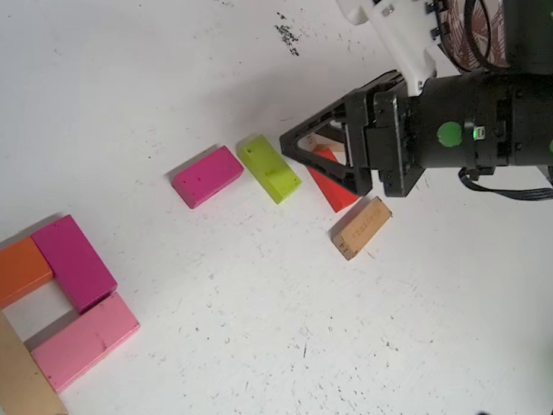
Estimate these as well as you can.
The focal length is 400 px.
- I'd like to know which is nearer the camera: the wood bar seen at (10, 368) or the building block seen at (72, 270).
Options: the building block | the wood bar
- the wood bar
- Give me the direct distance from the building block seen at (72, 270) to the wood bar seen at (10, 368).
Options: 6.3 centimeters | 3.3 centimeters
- 6.3 centimeters
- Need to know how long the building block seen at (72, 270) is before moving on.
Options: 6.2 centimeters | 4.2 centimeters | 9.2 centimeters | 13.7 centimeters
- 6.2 centimeters
